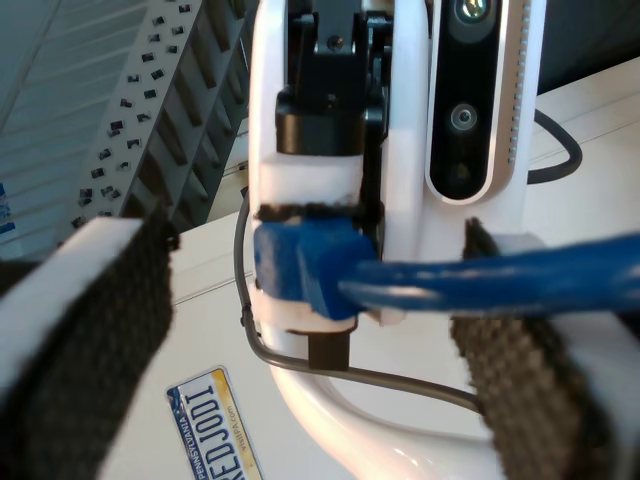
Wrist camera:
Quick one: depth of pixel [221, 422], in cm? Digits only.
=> 132.2
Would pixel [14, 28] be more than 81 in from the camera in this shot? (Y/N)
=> Y
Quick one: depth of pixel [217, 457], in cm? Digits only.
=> 129.9
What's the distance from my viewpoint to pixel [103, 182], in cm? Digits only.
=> 271.2
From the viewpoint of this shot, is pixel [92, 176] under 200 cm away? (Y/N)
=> N
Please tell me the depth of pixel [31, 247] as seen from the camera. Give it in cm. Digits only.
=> 270.2
